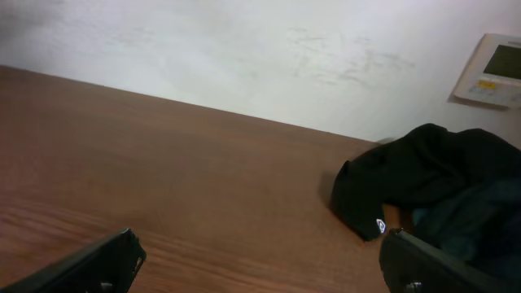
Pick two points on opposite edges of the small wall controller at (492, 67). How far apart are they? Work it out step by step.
True span ≈ 13.0 cm
Edge pixels: (486, 102), (498, 34)
Apparent span = √((498 - 486)² + (102 - 34)²) = 69 px
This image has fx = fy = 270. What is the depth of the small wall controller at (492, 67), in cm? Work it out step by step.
Distance from the camera = focal length × true span / apparent span = 270 × 13.0 / 69 = 50.9 cm
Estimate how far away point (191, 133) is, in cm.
50.9
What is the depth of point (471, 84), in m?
0.523
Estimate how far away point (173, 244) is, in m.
0.288
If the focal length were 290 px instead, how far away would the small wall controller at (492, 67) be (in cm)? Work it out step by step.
Distance from the camera = focal length × true span / apparent span = 290 × 13.0 / 69 = 54.6 cm
